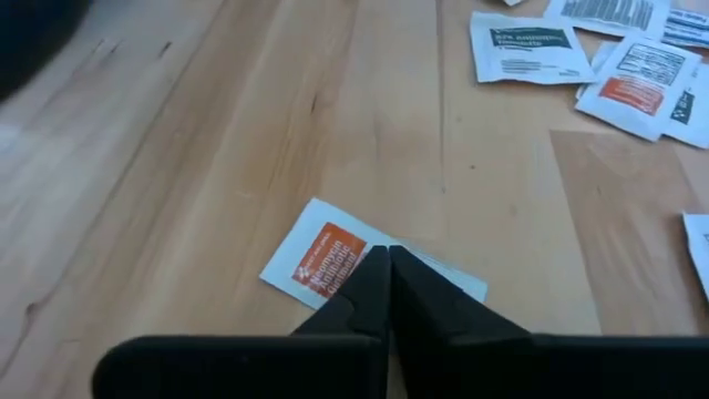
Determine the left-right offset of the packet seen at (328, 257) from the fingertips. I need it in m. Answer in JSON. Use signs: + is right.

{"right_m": -0.018}

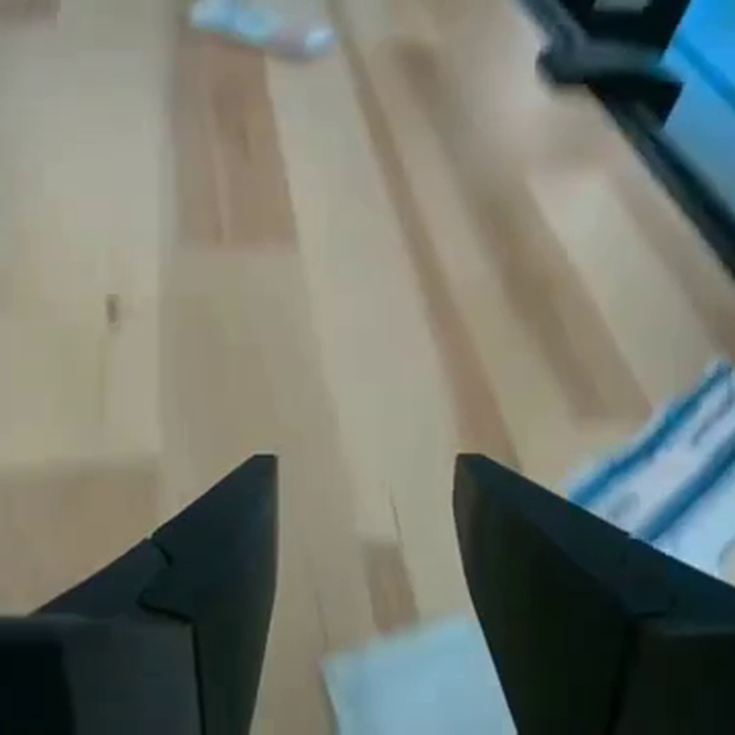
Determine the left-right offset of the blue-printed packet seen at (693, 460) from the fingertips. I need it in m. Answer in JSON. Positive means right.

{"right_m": 0.091}

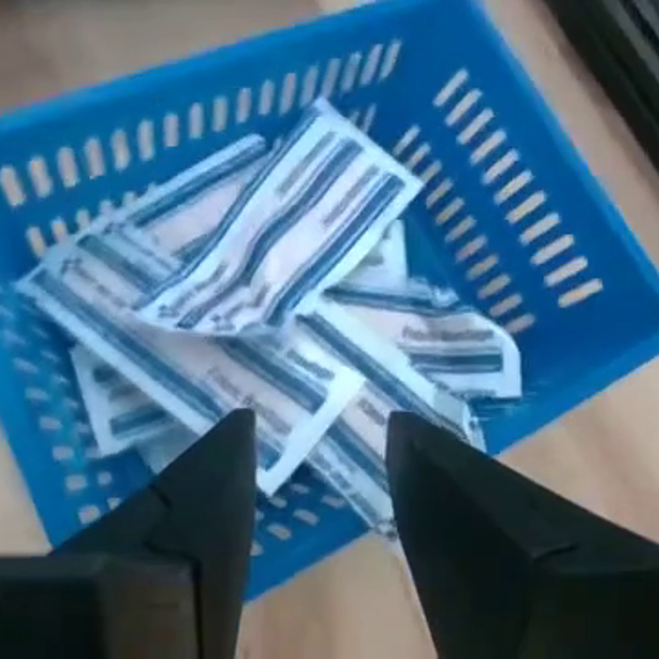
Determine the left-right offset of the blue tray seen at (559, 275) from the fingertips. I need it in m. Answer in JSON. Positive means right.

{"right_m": 0.074}

